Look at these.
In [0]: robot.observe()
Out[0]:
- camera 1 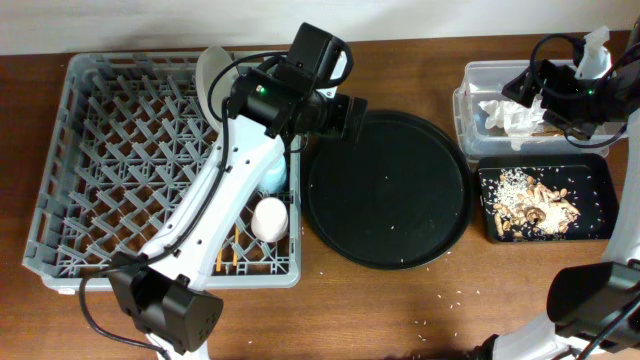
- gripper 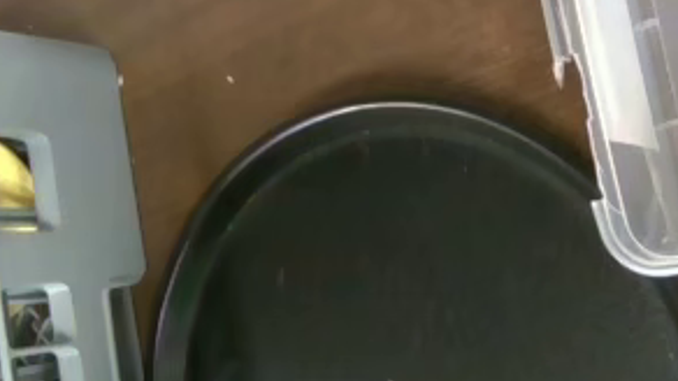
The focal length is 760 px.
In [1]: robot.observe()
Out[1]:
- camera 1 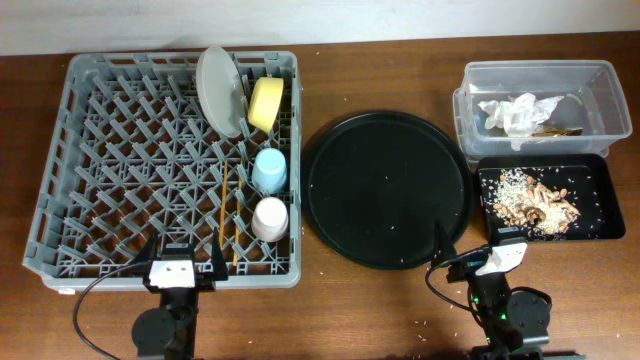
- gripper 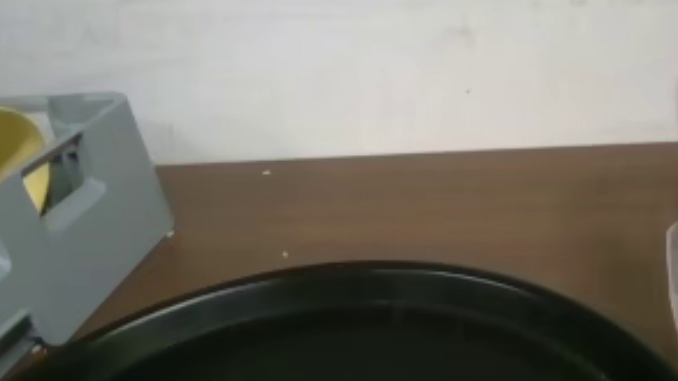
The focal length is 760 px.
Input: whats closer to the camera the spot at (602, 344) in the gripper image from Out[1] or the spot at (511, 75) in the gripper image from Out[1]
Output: The spot at (602, 344) in the gripper image from Out[1] is nearer the lens.
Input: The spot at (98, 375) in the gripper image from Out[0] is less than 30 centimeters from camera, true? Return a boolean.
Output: False
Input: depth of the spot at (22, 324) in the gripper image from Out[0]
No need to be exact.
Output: Depth: 48 centimeters.
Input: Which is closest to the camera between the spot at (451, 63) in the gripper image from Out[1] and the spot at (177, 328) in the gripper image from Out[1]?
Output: Closer: the spot at (177, 328) in the gripper image from Out[1]
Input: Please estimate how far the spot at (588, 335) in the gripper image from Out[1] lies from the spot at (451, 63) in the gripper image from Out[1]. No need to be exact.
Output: Best guess: 30 centimeters.
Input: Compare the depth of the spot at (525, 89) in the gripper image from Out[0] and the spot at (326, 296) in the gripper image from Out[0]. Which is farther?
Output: It's the spot at (326, 296) in the gripper image from Out[0].
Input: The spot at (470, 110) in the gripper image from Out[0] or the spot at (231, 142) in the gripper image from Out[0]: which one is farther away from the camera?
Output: I think the spot at (231, 142) in the gripper image from Out[0].
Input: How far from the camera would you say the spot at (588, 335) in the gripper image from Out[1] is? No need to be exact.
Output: The depth is 35 centimeters.
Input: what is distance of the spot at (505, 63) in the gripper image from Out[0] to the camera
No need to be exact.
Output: Roughly 38 centimeters.
